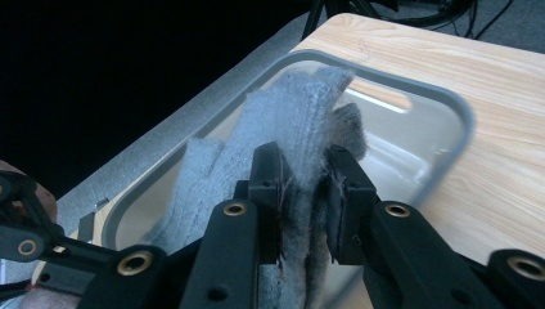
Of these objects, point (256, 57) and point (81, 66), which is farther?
point (256, 57)

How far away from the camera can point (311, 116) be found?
3.85 inches

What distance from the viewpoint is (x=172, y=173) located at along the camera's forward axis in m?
0.27

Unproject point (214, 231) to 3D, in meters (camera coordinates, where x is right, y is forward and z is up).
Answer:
(-0.013, 0.063, -0.017)

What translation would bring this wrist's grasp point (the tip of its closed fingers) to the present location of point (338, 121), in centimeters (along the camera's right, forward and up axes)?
(1.8, 0.0, 2.2)

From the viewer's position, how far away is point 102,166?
4.613 ft

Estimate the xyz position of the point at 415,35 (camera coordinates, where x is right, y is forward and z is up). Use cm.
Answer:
(20.0, 38.4, 16.6)

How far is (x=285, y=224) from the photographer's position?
0.303 ft

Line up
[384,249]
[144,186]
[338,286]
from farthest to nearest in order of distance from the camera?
[144,186] → [338,286] → [384,249]

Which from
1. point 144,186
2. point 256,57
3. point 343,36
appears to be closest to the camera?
point 144,186

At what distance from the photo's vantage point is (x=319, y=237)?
95 mm

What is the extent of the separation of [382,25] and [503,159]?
26.7 cm

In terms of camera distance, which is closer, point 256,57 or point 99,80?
point 99,80

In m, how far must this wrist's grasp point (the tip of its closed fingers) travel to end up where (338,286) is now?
0.16

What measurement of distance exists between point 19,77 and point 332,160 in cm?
133.9

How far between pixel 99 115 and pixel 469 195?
138.1 cm

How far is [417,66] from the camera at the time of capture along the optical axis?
1.150 ft

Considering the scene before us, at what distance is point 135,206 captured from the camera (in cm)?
25.8

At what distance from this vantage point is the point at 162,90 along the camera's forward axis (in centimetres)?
136.3

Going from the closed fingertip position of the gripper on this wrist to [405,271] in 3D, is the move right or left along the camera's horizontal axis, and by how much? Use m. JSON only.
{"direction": "right", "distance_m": 0.017}

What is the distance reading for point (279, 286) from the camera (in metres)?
0.09

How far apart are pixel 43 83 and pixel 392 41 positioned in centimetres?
124.0

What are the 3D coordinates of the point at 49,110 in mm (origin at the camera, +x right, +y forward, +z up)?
(-889, 1108, 181)

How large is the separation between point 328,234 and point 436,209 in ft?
0.66

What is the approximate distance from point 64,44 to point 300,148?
129.5 centimetres

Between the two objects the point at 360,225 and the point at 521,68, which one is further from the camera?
the point at 521,68

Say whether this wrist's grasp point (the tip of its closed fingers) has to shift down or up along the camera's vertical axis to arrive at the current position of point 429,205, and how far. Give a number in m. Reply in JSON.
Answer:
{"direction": "down", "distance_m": 0.036}
